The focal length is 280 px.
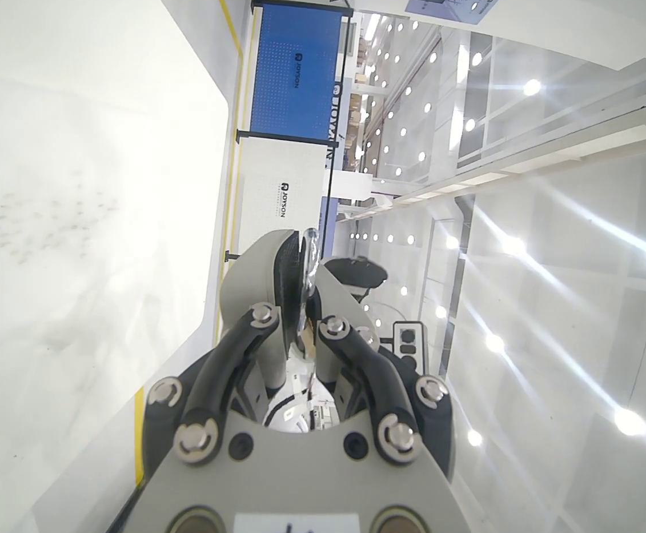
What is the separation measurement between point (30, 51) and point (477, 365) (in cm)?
944.6

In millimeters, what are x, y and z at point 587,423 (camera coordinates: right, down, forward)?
(5719, 3385, 5765)

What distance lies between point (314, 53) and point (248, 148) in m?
1.284

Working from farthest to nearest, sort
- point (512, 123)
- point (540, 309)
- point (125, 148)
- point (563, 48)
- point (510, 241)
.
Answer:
point (510, 241) > point (540, 309) > point (512, 123) > point (563, 48) > point (125, 148)

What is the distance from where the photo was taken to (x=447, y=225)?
8821 mm

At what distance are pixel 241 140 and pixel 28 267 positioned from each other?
3.303 meters

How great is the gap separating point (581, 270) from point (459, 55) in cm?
603.0

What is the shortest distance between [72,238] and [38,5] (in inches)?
7.87

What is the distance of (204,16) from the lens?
176.0 centimetres

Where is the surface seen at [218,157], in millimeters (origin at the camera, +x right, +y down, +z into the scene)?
(-261, -272, 657)

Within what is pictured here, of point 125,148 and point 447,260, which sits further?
point 447,260

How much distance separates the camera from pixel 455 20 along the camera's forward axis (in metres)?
2.920

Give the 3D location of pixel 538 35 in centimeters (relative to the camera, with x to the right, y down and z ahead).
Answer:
(248.5, -264.0, 291.3)

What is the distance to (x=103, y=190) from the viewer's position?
284 mm

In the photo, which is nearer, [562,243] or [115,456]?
[115,456]

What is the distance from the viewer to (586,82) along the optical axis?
14.711 feet

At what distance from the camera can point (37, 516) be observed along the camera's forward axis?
0.949 metres

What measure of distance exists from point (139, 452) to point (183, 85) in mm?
2374

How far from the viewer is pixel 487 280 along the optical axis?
310.27 inches

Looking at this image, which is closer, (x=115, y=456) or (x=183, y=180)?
(x=183, y=180)

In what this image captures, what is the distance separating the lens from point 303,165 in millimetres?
3161

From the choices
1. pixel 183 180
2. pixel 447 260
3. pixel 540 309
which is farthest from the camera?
pixel 447 260

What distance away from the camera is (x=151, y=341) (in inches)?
18.78
